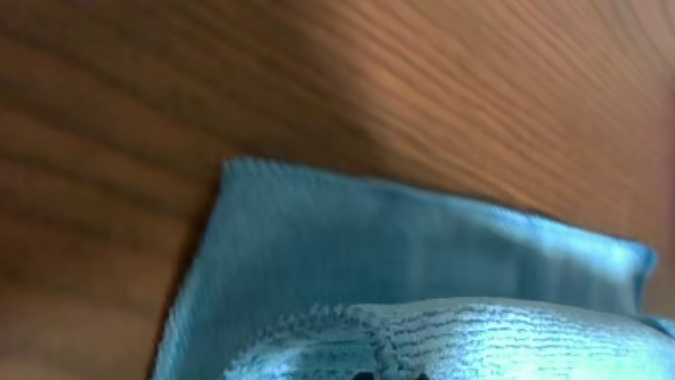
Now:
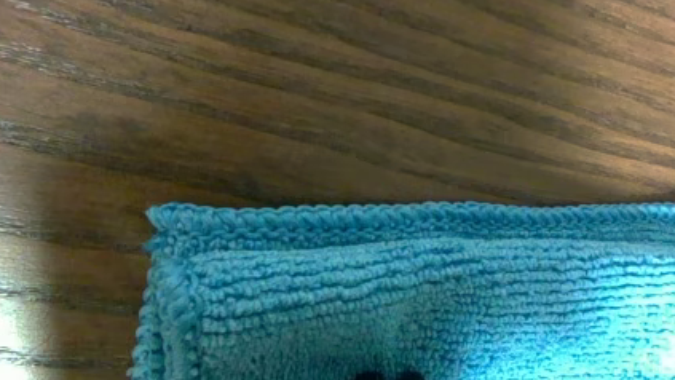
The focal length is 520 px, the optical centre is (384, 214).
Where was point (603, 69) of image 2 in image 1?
[441, 114]
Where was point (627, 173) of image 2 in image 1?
[450, 176]
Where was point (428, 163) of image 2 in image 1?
[352, 151]
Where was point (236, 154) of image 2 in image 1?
[256, 126]
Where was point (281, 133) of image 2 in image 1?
[280, 118]
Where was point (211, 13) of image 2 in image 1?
[254, 42]
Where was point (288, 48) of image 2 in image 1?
[289, 70]
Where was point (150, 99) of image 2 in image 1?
[216, 85]
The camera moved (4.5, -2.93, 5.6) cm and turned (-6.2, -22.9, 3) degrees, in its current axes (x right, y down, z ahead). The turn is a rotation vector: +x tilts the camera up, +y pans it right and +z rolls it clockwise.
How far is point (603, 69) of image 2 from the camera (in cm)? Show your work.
Same point in image 1: (441, 114)
Lens distortion: small
Corrected for the turn = (441, 114) rotated by (6.2, 22.9, -3) degrees = (671, 26)
Parallax in x = 671 - 603 = 68 px
Pixels from centre = 671 - 384 = 287 px
Depth = (focal length × move right - pixels from centre × move ahead) / parallax = (520 × 4.5 - 287 × 5.6) / 68 = (2340 - 1607.2) / 68 = 732.8 / 68 = 10.8 cm
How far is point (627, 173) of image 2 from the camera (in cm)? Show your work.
Same point in image 1: (450, 176)
Lens distortion: small
Corrected for the turn = (450, 176) rotated by (6.2, 22.9, -3) degrees = (685, 98)
Parallax in y = 98 - 173 = -75 px
Pixels from centre = 98 - 214 = -116 px
Depth = (focal length × move down - pixels from centre × move ahead) / parallax = (520 × (-2.93) - (-116) × 5.6) / (-75) = (-1523.6 - (-649.6)) / (-75) = -874 / (-75) = 11.7 cm
